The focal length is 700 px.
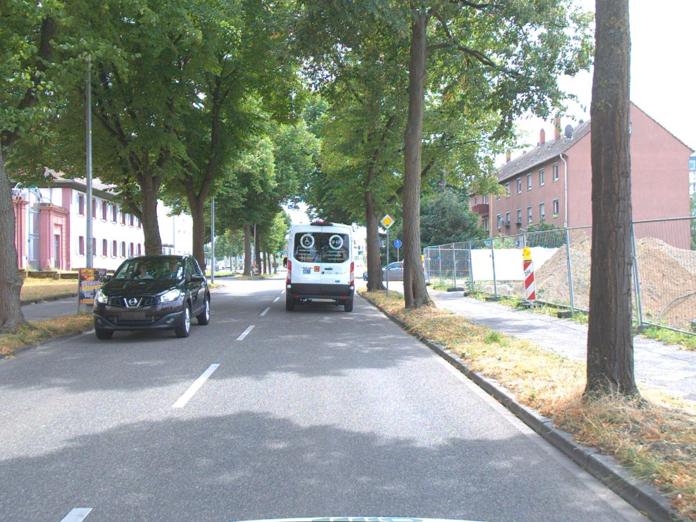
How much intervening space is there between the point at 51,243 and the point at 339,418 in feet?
151

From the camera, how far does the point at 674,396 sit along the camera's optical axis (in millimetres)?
6990

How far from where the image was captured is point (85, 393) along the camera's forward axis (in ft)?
26.3

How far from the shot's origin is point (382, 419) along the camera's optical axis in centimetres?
675

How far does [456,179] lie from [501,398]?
2506cm

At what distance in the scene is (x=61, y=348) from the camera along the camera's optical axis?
12.3m

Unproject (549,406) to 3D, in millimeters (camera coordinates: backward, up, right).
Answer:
(-6743, -1317, 1913)

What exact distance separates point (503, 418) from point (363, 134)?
73.9 ft

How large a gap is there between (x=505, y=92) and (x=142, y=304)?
34.9 ft

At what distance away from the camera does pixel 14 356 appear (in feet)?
36.7

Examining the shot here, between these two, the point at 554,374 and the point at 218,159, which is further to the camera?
the point at 218,159

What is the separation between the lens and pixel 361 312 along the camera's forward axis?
20.6 m

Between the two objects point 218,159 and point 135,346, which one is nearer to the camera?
point 135,346

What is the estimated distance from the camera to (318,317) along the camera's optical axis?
18.9m

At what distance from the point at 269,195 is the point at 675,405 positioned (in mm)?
52998

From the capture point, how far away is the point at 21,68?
12207mm

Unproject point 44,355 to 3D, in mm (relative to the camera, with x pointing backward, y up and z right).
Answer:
(-11481, -1481, -5013)

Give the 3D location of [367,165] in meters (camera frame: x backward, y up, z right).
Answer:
(-28.53, 3.71, 0.79)

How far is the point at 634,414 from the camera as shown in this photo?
578 centimetres

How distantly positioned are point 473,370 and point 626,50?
4480 mm

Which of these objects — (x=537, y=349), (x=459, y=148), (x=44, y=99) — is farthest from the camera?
(x=459, y=148)

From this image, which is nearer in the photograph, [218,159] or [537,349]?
[537,349]

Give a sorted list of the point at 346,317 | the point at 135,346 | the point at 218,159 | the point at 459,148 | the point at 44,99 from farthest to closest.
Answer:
the point at 218,159, the point at 459,148, the point at 346,317, the point at 44,99, the point at 135,346
